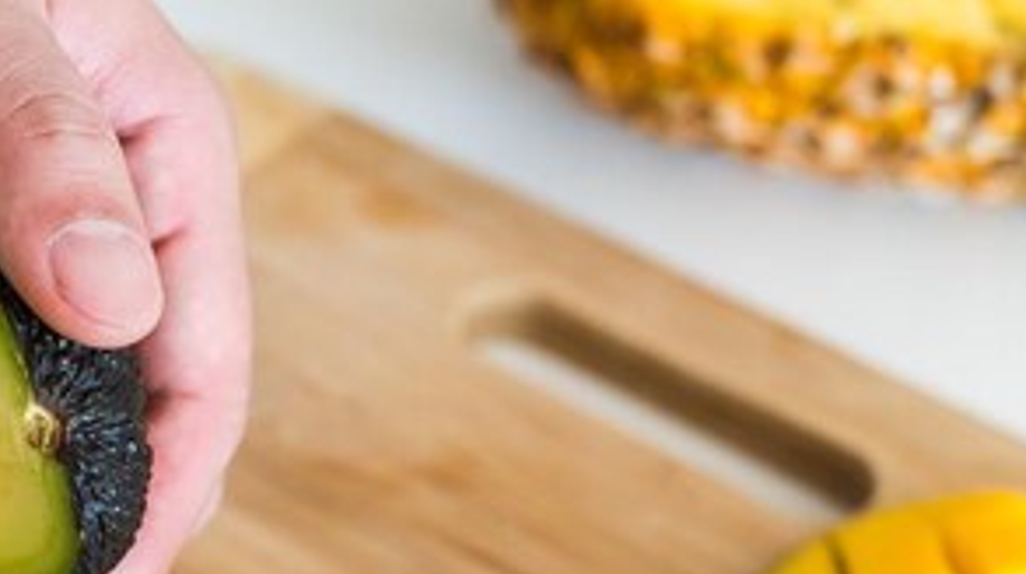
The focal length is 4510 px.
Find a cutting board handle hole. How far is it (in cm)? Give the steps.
Pixel: (670, 407)
Endpoints: (474, 313), (866, 502)
Size in the image = sqrt((866 - 474)**2 + (502 - 313)**2) = 435 px
Actual size ~ 7.6 cm
Distance = focal length * actual size / size in the image = 4510 * 7.6 / 435 = 78.8 cm
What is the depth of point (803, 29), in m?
0.78
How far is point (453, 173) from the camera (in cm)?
81.6
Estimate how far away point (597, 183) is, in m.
0.83
